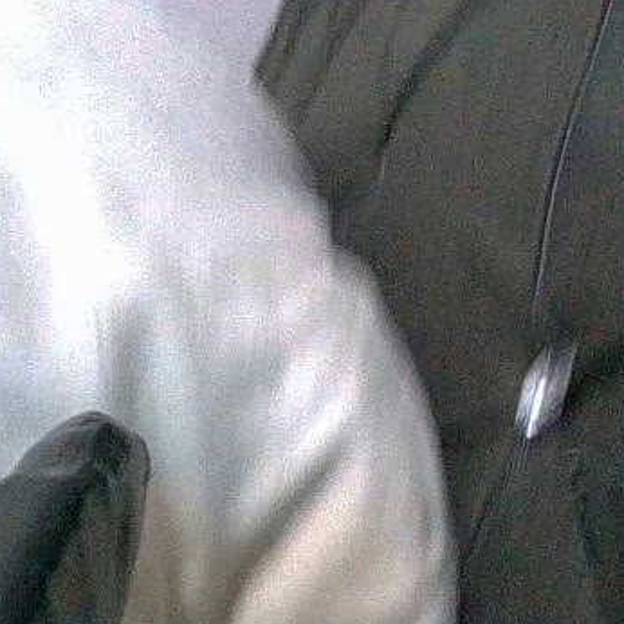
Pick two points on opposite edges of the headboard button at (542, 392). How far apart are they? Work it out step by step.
Physical span: about 2.6 cm
Endpoints: (529, 438), (557, 346)
Span in pixels = sqrt((557 - 529)^2 + (438 - 346)^2) = 96 px
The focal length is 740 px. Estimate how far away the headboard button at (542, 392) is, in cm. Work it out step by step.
Depth = focal length * physical span / span in pixels = 740 * 2.6 / 96 = 20.0 cm
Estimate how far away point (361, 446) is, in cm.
15.8
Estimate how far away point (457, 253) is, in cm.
25.5
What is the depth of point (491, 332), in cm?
22.6
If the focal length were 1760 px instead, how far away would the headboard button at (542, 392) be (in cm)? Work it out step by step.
Depth = focal length * physical span / span in pixels = 1760 * 2.6 / 96 = 47.7 cm
